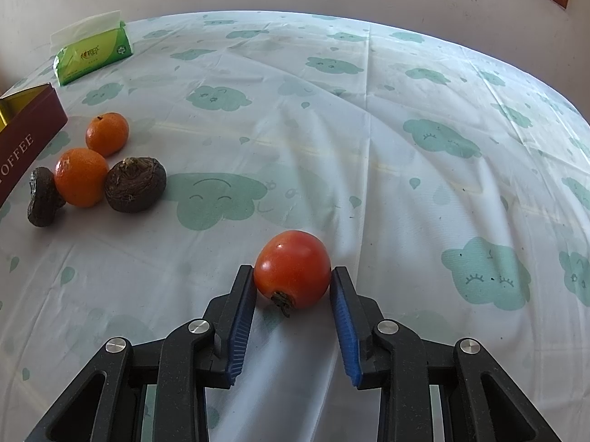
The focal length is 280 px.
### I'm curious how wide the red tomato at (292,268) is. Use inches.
Approx. 1.2 in.

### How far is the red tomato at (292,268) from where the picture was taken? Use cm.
Approx. 10.4 cm.

